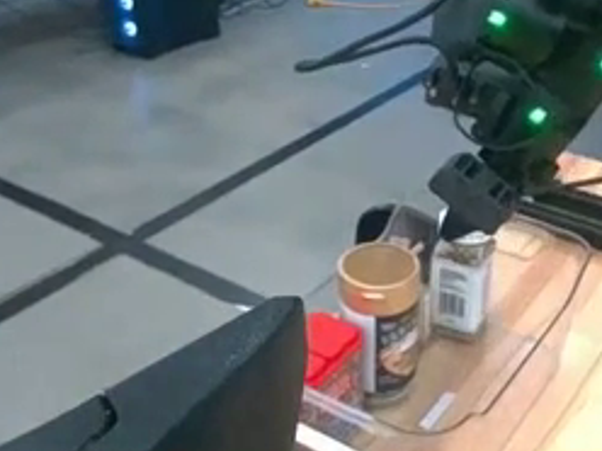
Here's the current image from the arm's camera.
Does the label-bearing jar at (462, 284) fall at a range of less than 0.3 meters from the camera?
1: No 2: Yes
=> 1
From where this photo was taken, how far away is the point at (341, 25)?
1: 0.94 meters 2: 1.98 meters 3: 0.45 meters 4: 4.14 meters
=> 4
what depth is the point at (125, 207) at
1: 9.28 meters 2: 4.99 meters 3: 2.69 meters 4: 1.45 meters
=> 3
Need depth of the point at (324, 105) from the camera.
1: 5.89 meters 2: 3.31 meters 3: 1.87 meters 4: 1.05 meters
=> 2
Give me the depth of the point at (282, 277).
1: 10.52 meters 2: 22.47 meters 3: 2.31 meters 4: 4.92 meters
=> 3
